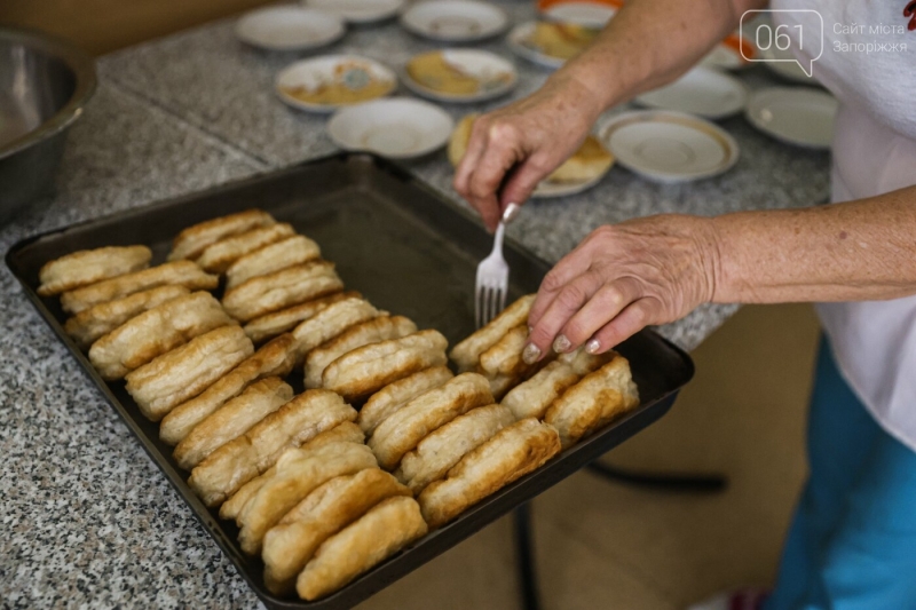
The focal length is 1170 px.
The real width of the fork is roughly 2.6 centimeters.
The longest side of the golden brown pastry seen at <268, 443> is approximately 11.9 centimeters.
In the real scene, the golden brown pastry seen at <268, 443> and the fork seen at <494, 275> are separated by 26.2 centimeters, point to point.
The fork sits 98.5 centimeters from the camera.
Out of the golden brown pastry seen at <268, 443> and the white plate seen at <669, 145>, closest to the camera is the golden brown pastry.
